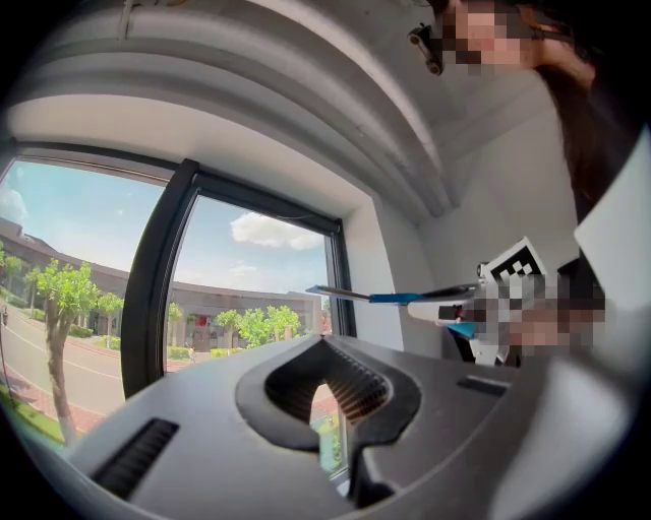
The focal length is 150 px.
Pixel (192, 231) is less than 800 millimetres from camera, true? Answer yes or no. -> yes
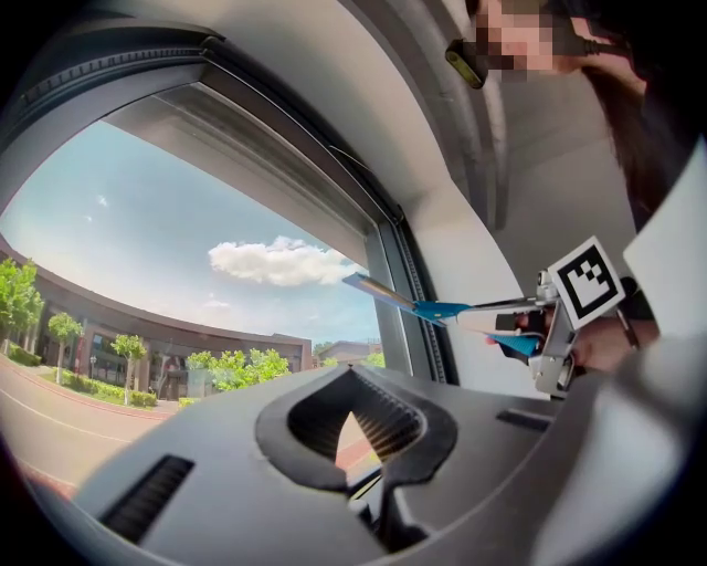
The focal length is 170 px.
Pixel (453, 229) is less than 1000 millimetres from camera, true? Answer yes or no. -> yes
